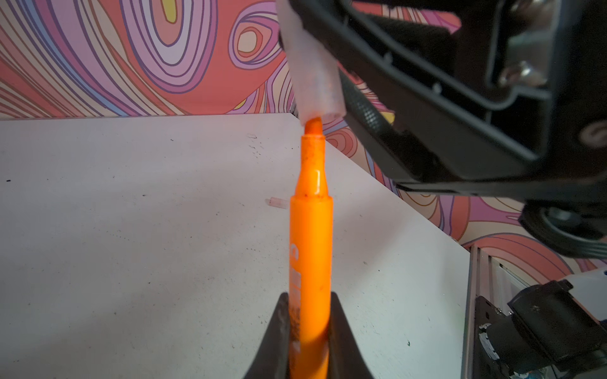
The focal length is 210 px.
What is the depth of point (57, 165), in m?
0.306
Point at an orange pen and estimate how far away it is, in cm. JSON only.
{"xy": [306, 357], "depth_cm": 6.6}
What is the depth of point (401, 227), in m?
0.510
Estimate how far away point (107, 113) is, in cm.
44.3
